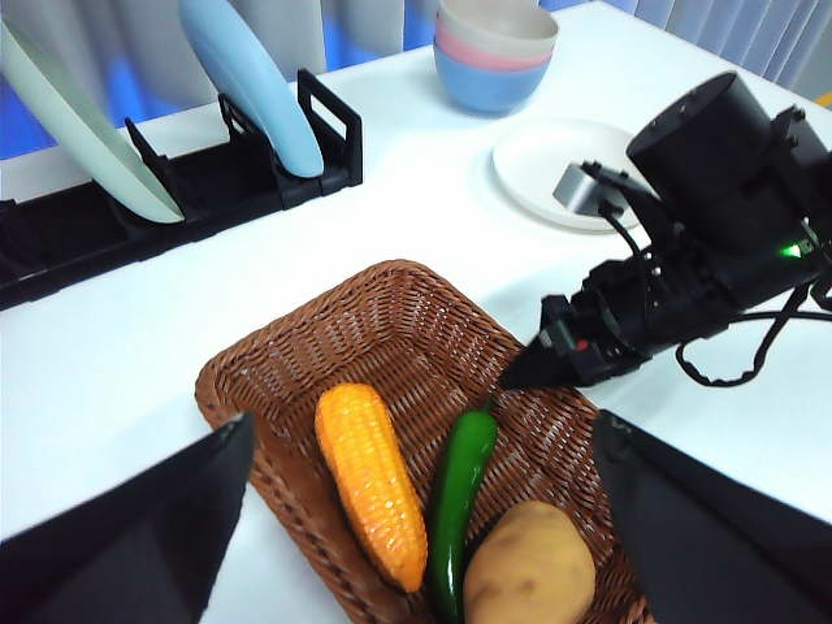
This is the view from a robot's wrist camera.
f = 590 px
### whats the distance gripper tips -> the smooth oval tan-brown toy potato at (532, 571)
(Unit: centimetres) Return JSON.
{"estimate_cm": 21}

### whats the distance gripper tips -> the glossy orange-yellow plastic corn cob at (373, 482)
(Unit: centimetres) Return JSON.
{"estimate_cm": 23}

